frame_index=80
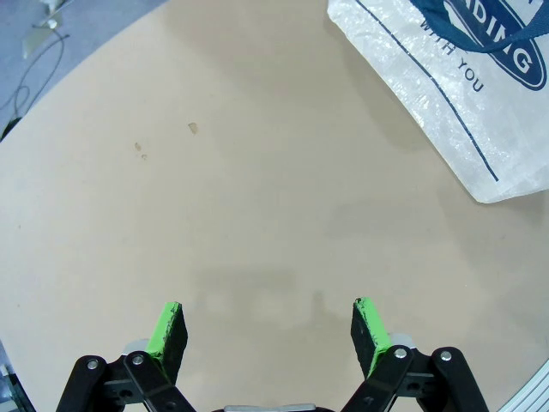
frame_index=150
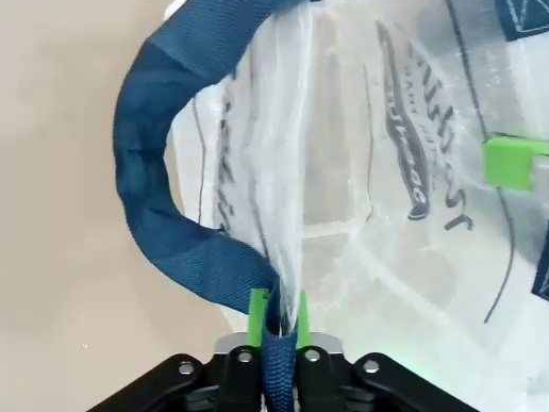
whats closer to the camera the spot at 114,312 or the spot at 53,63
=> the spot at 53,63
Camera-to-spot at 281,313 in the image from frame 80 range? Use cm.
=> ~25.9 centimeters
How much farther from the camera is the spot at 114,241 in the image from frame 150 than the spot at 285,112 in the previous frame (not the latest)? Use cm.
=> 8.6 centimeters
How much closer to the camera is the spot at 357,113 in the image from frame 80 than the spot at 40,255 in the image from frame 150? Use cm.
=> 6.4 centimeters
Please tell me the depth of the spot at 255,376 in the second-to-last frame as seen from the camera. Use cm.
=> ~25.3 centimeters
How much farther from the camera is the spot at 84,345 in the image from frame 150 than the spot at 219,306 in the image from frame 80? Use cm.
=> 11.6 centimeters
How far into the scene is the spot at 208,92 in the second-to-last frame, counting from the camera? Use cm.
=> ~28.8 centimeters
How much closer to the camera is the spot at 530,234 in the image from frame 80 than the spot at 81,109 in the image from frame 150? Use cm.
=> 7.3 centimeters
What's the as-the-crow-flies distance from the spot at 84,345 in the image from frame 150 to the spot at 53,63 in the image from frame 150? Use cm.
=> ~29.8 centimeters
